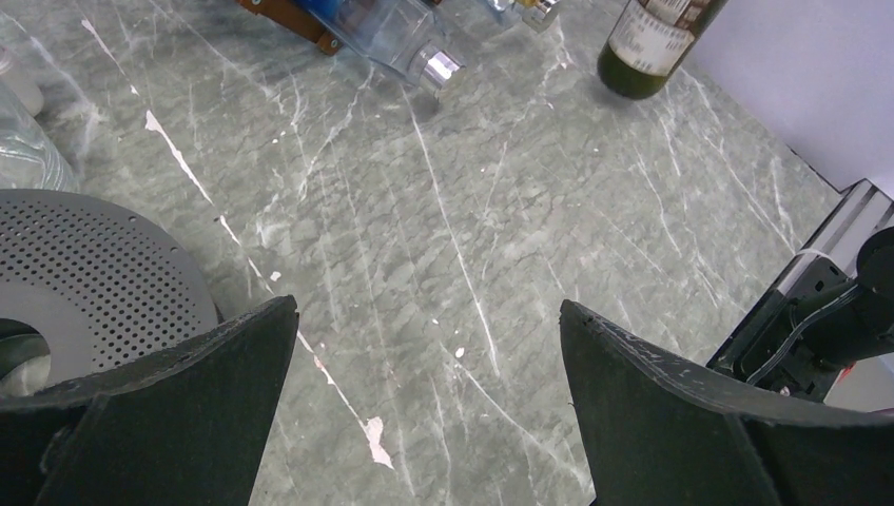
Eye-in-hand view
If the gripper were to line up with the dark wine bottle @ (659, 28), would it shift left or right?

right

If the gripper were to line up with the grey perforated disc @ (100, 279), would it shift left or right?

left

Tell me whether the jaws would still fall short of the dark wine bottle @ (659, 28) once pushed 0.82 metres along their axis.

nope

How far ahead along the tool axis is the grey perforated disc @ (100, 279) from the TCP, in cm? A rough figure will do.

5 centimetres

